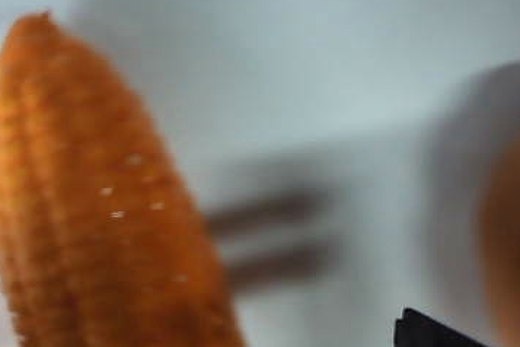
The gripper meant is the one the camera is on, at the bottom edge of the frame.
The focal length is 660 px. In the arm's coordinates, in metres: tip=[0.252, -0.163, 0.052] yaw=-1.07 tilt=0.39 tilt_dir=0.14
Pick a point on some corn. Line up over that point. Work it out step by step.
Corn: at (137, 333)
Where the gripper would land: (175, 334)
Error right in the image ≈ -0.010 m
Error up in the image ≈ 0.005 m
Image right, in the arm's axes = (cos(yaw), sin(yaw)) = (cos(-1.07), sin(-1.07)) = (0.480, -0.877)
Image up, in the arm's axes = (-sin(yaw), cos(yaw)) = (0.877, 0.480)
Move = error right · image right + error up · image up = -0.010 · (0.480, -0.877) + 0.005 · (0.877, 0.480) = (0.000, 0.011) m
Target = tip + move = (0.252, -0.163) + (0.000, 0.011) = (0.252, -0.152) m
Distance to move = √(0.000² + 0.011²) = 0.011 m
Lined up before the move (within 0.02 m)? 0.011 < 0.02, so yes
